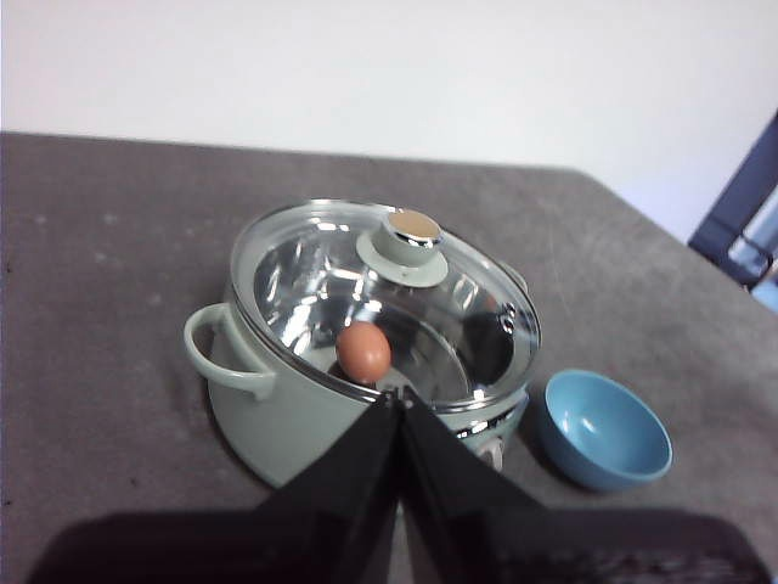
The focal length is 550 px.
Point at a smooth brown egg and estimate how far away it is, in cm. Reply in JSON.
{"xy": [362, 351], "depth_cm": 43.4}
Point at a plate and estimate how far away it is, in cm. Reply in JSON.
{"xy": [607, 428], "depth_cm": 53.2}
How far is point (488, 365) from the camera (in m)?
0.466
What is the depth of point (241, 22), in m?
0.736
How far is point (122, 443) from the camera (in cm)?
40.6
